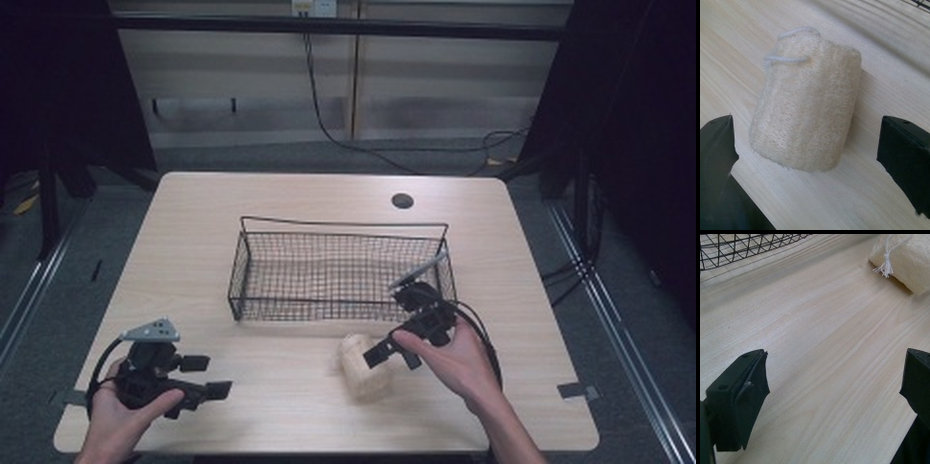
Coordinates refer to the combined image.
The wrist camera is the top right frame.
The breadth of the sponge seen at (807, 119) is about 6cm.
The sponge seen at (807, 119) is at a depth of 12cm.
